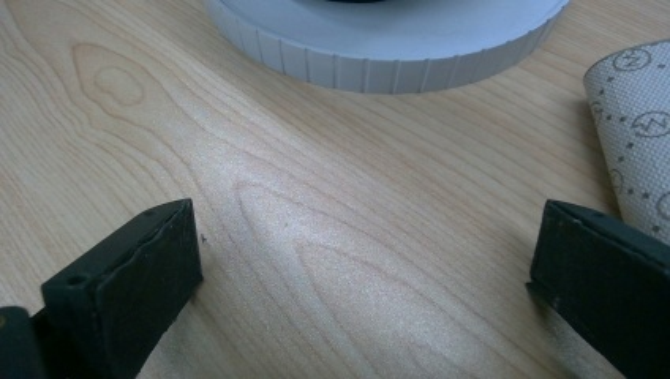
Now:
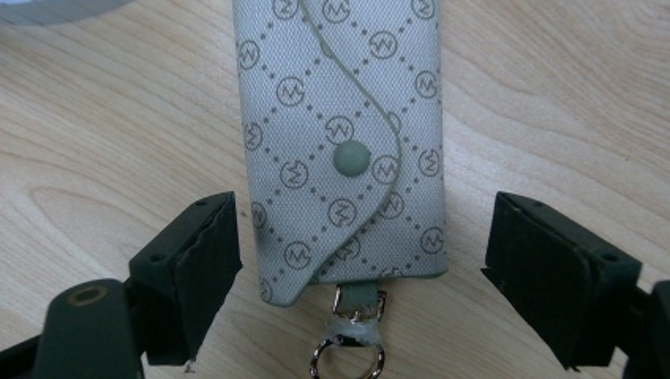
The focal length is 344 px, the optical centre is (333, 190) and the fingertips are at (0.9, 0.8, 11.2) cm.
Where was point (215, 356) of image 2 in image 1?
out of view
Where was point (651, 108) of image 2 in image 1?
out of view
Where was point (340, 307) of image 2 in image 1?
out of view
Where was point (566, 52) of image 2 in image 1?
out of view
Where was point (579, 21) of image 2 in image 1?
out of view
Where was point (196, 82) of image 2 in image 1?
[522, 162]
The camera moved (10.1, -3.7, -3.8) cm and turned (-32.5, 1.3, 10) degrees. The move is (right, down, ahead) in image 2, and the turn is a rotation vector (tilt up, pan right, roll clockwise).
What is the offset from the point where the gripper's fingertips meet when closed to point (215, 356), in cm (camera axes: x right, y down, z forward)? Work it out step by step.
Match in image 1: out of view, so can't triangulate
Depth by eye ≈ 13.4 cm
Right of the camera = (x - centre x) × depth / focal length = (215 - 333) × 13.4 / 344 = -4.6 cm
Down from the camera = (y - centre y) × depth / focal length = (356 - 190) × 13.4 / 344 = 6.5 cm
From the fingertips = (right, down, depth) - fingertips = (-4.6, 6.5, 13.4) - (0.9, 0.8, 11.2) = (-5.5, 5.7, 2.2) cm
Between the fingers? no
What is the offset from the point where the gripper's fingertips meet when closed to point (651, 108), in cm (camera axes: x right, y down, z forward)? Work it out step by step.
Match in image 1: out of view, so can't triangulate
Depth by eye ≈ 12.3 cm
Right of the camera = (x - centre x) × depth / focal length = (651 - 333) × 12.3 / 344 = 11.4 cm
Down from the camera = (y - centre y) × depth / focal length = (108 - 190) × 12.3 / 344 = -2.9 cm
From the fingertips = (right, down, depth) - fingertips = (11.4, -2.9, 12.3) - (0.9, 0.8, 11.2) = (10.5, -3.7, 1.1) cm
Between the fingers? no
